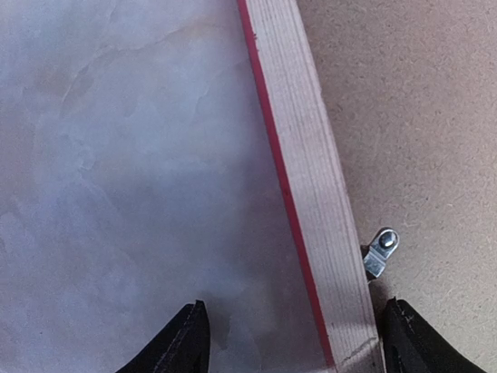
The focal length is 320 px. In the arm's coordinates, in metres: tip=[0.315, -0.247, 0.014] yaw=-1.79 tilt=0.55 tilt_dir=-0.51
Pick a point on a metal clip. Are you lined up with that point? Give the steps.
Metal clip: pixel (384, 245)
Spot straight below the gripper: (291, 311)
Gap right in the picture ≈ 0.031 m
Gap up in the picture ≈ 0.021 m
Picture right, in the arm's axes = (cos(yaw), sin(yaw)) = (cos(-1.79), sin(-1.79)) = (-0.217, -0.976)
Picture up, in the arm's axes = (-sin(yaw), cos(yaw)) = (0.976, -0.217)
Move = gap right × picture right + gap up × picture up = 0.031 × (-0.217, -0.976) + 0.021 × (0.976, -0.217) = (0.014, -0.035) m
Goal = tip + move = (0.315, -0.247) + (0.014, -0.035) = (0.329, -0.282) m
Length of the move = √(0.014² + (-0.035)²) = 0.038 m
Lined up (within 0.02 m)? 0.038 ≥ 0.02, so no
